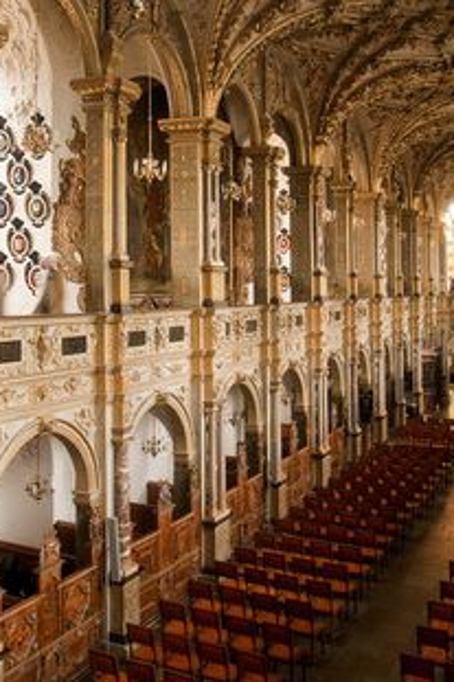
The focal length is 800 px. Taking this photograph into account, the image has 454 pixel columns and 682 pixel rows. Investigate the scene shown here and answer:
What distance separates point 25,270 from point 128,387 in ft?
8.11

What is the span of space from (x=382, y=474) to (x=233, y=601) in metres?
9.07

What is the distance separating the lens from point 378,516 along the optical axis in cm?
1799

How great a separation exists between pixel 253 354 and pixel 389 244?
1708 centimetres

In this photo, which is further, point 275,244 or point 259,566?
point 275,244

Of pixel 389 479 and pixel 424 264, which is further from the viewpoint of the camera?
pixel 424 264

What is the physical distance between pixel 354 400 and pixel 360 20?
40.6 feet

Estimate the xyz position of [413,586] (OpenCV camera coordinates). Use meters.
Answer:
(3.65, 4.70, 16.67)

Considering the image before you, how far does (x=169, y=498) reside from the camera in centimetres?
1517

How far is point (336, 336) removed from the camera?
24517 millimetres

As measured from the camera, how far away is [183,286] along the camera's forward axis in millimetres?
15234

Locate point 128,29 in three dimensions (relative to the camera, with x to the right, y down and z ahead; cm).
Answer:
(-157, -495, 1201)

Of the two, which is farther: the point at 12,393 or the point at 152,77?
the point at 152,77

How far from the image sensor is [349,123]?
86.5ft

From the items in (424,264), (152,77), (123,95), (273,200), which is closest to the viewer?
(123,95)

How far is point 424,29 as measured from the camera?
61.2 feet

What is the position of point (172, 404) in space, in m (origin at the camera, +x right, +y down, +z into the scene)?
(-0.99, 1.08, 14.66)

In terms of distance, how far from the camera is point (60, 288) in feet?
42.2

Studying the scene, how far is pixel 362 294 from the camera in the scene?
27.9 meters

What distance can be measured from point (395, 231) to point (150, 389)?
2267 cm

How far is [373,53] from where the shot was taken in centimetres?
1942

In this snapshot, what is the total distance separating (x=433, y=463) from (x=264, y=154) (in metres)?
10.7

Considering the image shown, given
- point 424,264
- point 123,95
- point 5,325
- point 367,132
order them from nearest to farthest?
point 5,325 < point 123,95 < point 367,132 < point 424,264
